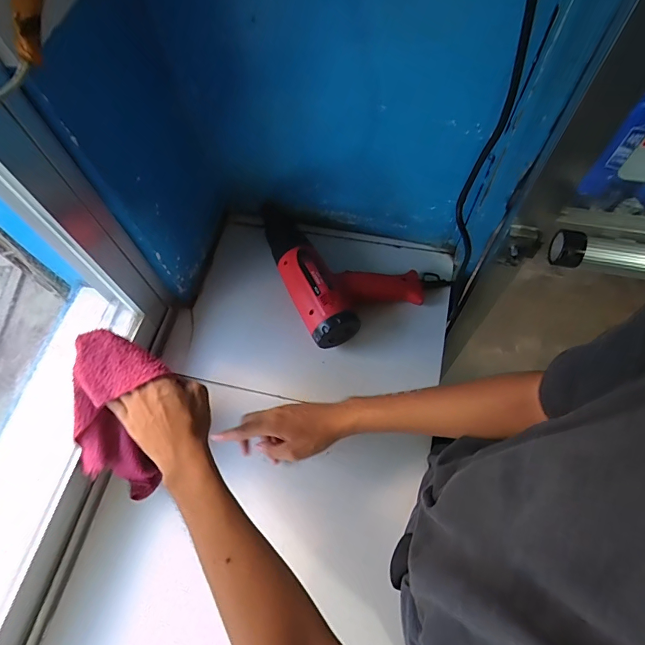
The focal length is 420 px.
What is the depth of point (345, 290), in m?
0.62
